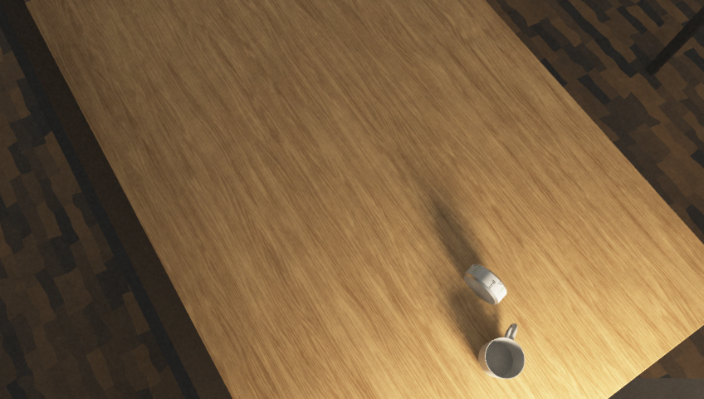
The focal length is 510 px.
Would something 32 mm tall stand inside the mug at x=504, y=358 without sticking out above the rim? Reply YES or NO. YES.
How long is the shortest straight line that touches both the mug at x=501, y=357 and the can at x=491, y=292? 46 mm.
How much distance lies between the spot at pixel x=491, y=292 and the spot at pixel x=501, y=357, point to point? 143 mm.
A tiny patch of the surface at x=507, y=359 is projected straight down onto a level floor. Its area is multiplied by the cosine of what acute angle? 1°.
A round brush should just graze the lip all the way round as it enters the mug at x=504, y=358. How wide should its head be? 71 mm.
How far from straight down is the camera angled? 19°.
